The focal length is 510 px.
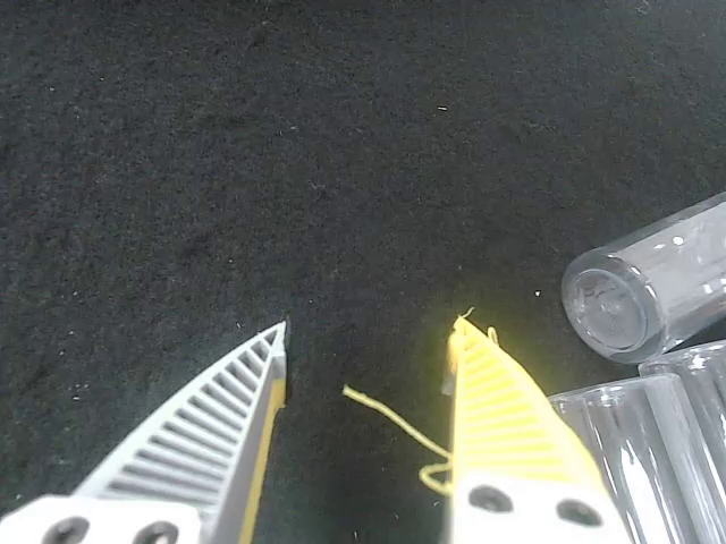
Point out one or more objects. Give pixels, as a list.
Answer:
- loose yellow thread [393, 419]

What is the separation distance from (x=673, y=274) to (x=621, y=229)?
0.051 metres

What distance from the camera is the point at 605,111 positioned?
252mm

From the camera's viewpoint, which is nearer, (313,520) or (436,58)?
(313,520)

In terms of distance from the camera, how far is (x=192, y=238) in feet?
0.605

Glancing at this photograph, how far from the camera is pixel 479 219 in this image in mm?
213

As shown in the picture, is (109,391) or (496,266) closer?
(109,391)

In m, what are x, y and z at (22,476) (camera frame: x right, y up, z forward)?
(-0.093, -0.060, 0.145)

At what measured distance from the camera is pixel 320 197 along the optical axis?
202 millimetres

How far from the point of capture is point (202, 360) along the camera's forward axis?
6.60 inches

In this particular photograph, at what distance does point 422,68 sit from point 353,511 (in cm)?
19.1

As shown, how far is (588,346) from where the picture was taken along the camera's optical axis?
0.643 ft

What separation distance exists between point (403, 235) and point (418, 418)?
7.0 cm

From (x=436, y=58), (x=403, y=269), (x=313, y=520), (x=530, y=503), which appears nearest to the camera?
(x=530, y=503)

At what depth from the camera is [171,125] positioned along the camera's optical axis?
0.665ft

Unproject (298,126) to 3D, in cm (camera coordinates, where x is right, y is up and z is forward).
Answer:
(-2.1, 5.8, 21.5)

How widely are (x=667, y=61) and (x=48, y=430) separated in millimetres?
329

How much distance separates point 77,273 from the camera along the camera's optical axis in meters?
0.172
